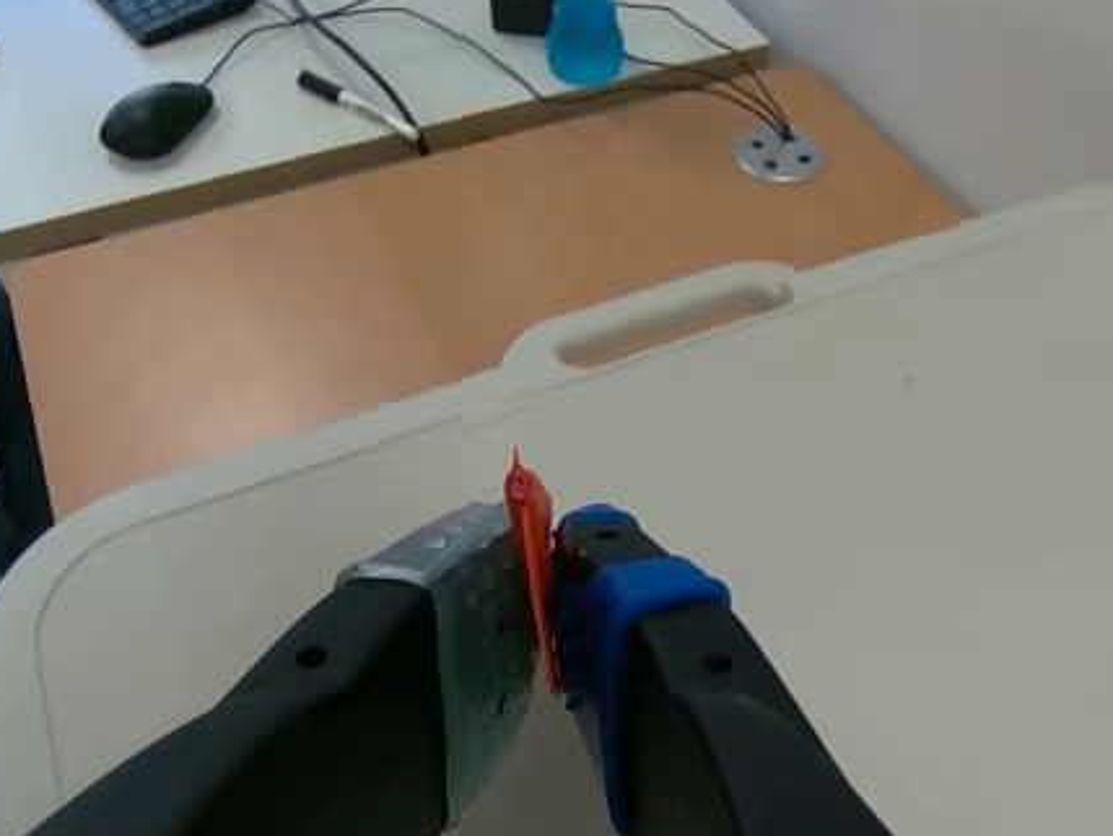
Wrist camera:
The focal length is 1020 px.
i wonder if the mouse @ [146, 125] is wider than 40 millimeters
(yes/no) Yes.
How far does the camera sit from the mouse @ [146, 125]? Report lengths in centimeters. 78.3 centimeters.
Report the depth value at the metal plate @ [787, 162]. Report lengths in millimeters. 828 millimeters.
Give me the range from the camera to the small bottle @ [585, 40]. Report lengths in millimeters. 858 millimeters.
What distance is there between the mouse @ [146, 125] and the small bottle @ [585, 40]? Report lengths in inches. 14.2 inches.
